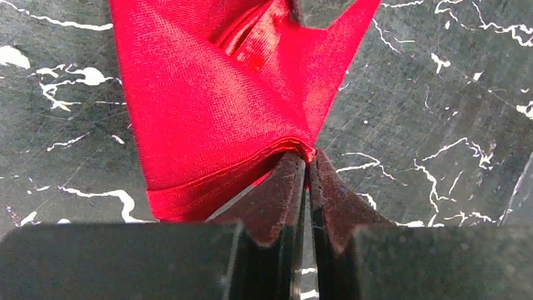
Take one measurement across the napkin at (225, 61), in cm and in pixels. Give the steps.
Real span ~ 8.3 cm
Edges: (111, 10), (329, 109)
Span in the image = sqrt((329 - 111)**2 + (109 - 10)**2) = 239 px
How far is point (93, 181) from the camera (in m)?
0.139
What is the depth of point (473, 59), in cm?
22.5
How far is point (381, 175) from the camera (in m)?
0.212
